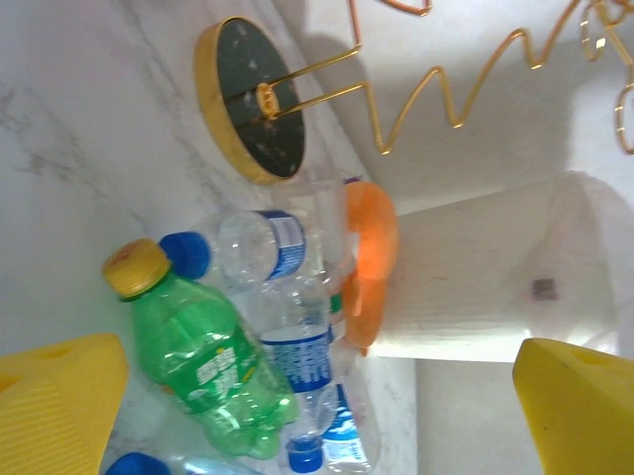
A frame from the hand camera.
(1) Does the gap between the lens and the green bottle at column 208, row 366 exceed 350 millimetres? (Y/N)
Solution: N
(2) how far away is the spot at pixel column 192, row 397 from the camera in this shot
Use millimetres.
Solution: 207 millimetres from the camera.
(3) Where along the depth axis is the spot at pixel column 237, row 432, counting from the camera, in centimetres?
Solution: It's roughly 23.1 centimetres from the lens.
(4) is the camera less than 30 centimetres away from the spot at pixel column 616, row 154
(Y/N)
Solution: N
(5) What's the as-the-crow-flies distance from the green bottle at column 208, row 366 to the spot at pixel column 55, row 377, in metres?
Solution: approx 0.142 metres
